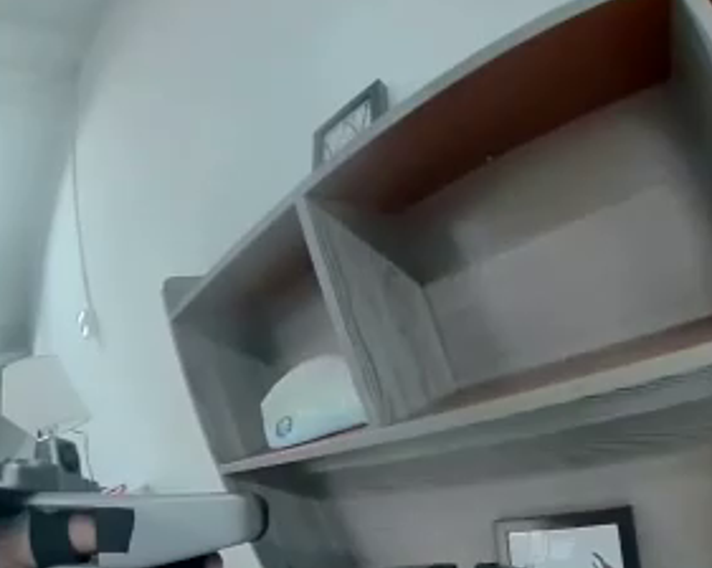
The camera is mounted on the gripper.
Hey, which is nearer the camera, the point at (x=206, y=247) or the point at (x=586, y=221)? the point at (x=586, y=221)
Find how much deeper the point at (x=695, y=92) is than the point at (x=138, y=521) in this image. 57mm
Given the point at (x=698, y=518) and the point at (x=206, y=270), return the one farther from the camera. the point at (x=206, y=270)
